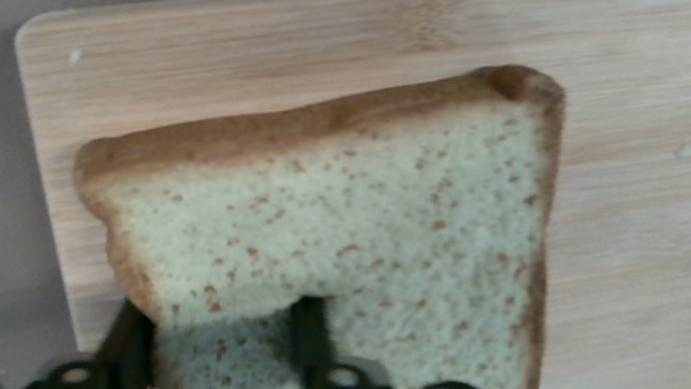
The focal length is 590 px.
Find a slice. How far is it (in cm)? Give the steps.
Location: (395, 203)
Edge pixels: (148, 314), (543, 242)
Size in pixels = √((543 − 148)² + (314 − 242)²) = 402 px
Real size ≈ 10.0 cm
Depth = focal length × real size ÷ size in pixels = 590 × 10.0 ÷ 402 = 14.7 cm
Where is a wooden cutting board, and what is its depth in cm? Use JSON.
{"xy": [644, 40], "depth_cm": 16.2}
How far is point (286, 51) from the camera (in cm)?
14.7
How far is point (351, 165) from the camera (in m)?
0.135
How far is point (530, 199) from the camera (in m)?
0.146
